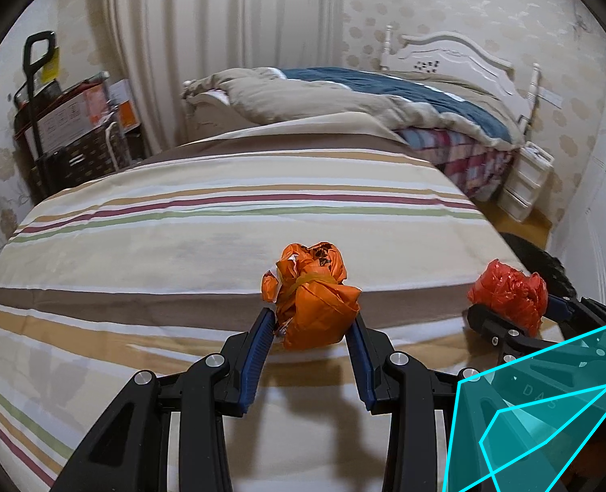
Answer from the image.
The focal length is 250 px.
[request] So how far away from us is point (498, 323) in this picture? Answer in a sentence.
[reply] Point (498, 323) appears at a camera distance of 0.109 meters.
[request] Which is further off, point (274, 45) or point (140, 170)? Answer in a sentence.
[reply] Looking at point (274, 45) and point (140, 170), the one further back is point (274, 45).
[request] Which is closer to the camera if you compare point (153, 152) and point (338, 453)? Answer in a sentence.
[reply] Of the two, point (153, 152) and point (338, 453), the one nearest the camera is point (338, 453).
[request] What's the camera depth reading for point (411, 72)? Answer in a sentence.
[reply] Along the camera's viewing axis, point (411, 72) is 1.629 meters out.
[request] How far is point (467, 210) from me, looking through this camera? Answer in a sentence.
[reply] The depth of point (467, 210) is 0.251 meters.
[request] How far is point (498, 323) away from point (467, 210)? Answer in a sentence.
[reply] Going straight from point (498, 323) to point (467, 210) covers 0.186 meters.
